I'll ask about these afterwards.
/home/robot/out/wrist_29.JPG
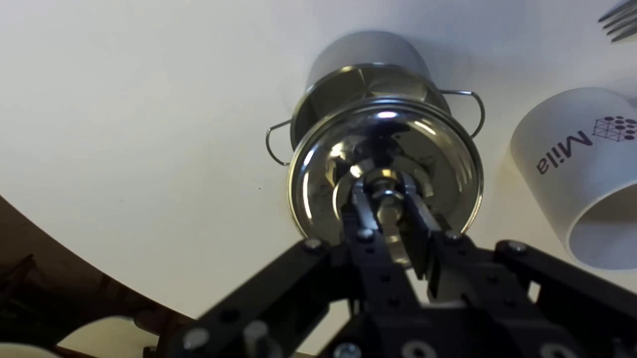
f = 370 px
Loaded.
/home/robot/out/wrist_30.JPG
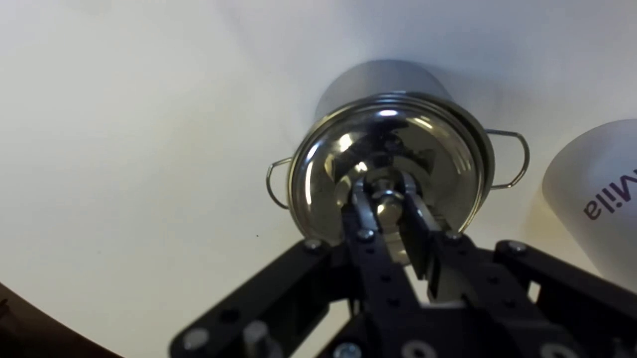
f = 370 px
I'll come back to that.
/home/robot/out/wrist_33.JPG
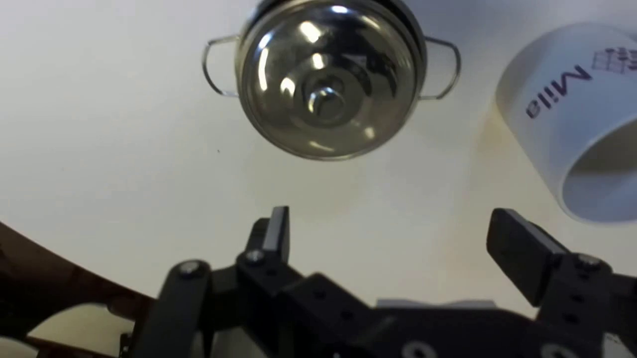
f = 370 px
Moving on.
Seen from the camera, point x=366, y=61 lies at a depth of 17.1 centimetres.
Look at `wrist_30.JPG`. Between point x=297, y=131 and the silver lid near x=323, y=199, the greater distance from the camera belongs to point x=297, y=131.
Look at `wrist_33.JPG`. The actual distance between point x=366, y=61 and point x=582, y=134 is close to 10.5 centimetres.
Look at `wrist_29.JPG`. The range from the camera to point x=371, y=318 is 8.6 centimetres.
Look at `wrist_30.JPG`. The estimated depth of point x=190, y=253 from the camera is 32.0 centimetres.
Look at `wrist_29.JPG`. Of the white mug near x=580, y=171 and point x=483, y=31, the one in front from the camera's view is the white mug near x=580, y=171.
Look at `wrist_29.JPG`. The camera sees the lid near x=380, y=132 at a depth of 17.8 centimetres.
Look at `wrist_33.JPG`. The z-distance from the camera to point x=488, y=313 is 9.5 centimetres.
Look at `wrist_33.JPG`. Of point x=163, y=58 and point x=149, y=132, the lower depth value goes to point x=163, y=58.
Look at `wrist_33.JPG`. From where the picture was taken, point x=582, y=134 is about 16.8 centimetres away.
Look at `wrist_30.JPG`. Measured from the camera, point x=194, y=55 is 22.6 centimetres away.
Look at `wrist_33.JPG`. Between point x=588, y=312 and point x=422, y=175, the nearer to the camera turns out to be point x=588, y=312.
